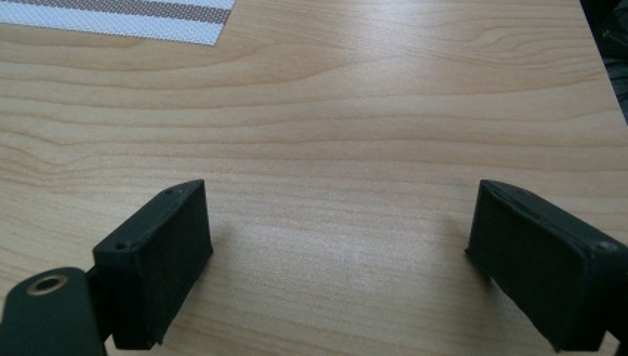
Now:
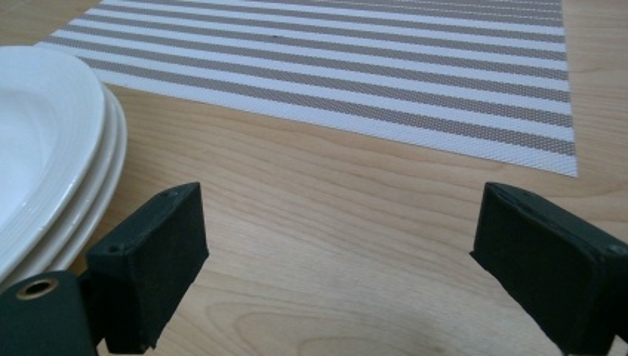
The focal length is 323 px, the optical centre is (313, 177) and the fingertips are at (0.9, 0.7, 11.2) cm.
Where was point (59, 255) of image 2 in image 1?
out of view
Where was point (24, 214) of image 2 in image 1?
out of view
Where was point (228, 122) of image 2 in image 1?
out of view
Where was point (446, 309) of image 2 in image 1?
out of view
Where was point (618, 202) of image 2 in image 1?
[245, 66]
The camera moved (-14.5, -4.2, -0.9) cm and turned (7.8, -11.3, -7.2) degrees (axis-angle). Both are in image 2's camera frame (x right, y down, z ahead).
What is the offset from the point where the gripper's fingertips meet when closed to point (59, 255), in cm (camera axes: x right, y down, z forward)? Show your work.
In image 1: out of view, so can't triangulate
Depth by eye ≈ 12.3 cm
Right of the camera = (x - centre x) × depth / focal length = (59 - 313) × 12.3 / 323 = -9.7 cm
Down from the camera = (y - centre y) × depth / focal length = (255 - 177) × 12.3 / 323 = 3.0 cm
From the fingertips = (right, down, depth) - fingertips = (-9.7, 3.0, 12.3) - (0.9, 0.7, 11.2) = (-10.6, 2.3, 1.1) cm
Between the fingers? no
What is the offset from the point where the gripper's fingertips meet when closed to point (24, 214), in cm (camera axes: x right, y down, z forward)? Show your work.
In image 1: out of view, so can't triangulate
Depth by eye ≈ 12.3 cm
Right of the camera = (x - centre x) × depth / focal length = (24 - 313) × 12.3 / 323 = -11.0 cm
Down from the camera = (y - centre y) × depth / focal length = (214 - 177) × 12.3 / 323 = 1.4 cm
From the fingertips = (right, down, depth) - fingertips = (-11.0, 1.4, 12.3) - (0.9, 0.7, 11.2) = (-11.9, 0.7, 1.1) cm
Between the fingers? no
